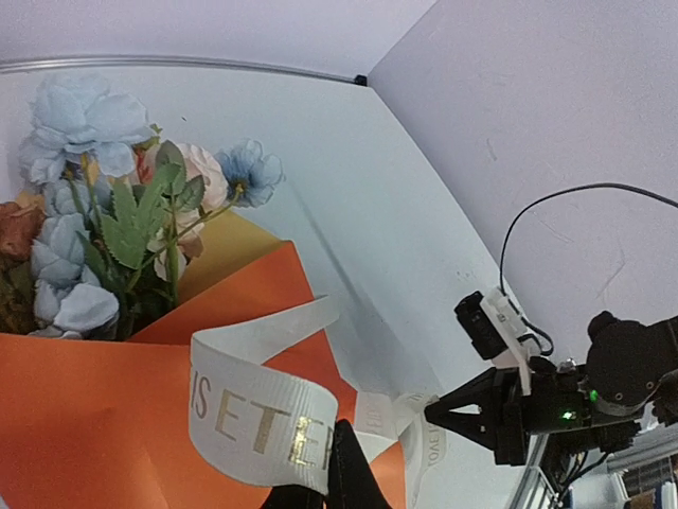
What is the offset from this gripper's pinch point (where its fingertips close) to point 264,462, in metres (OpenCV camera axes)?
(-0.014, -0.007, -0.029)

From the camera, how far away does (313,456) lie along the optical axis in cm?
6.6

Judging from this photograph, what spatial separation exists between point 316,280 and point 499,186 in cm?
45.8

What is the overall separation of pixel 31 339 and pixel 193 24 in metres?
0.429

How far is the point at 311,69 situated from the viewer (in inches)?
24.74

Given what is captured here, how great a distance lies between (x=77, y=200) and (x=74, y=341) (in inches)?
3.23

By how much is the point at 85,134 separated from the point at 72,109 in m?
0.015

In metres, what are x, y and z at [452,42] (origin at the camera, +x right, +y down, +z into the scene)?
(0.243, -0.406, 0.608)

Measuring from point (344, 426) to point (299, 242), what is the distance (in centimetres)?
28.7

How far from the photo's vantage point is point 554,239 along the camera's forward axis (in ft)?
1.894

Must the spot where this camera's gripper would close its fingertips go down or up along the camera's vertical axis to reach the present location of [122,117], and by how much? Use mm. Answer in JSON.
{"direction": "up", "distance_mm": 121}

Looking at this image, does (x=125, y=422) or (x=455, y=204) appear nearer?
(x=125, y=422)

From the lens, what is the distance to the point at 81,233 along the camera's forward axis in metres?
0.171

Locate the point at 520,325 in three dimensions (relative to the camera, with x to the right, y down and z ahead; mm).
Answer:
(163, 66, 275)

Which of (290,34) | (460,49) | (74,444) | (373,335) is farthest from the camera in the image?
(460,49)

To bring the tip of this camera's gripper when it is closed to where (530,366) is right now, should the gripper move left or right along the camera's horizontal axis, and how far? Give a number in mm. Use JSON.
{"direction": "right", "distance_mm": 172}

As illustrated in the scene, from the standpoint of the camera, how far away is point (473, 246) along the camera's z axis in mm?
604

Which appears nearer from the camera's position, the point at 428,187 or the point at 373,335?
the point at 373,335

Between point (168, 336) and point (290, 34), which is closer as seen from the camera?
point (168, 336)

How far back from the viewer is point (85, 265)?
169 millimetres

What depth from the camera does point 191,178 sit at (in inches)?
9.33

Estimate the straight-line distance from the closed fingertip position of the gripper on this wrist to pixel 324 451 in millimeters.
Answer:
26

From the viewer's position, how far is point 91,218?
17.6 centimetres

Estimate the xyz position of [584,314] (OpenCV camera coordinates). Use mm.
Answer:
(484, 126, 562)

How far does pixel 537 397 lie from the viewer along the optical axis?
0.251 m

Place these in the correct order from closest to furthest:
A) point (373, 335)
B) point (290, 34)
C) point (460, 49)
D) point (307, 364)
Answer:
point (307, 364), point (373, 335), point (290, 34), point (460, 49)

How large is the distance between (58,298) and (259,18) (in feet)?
1.537
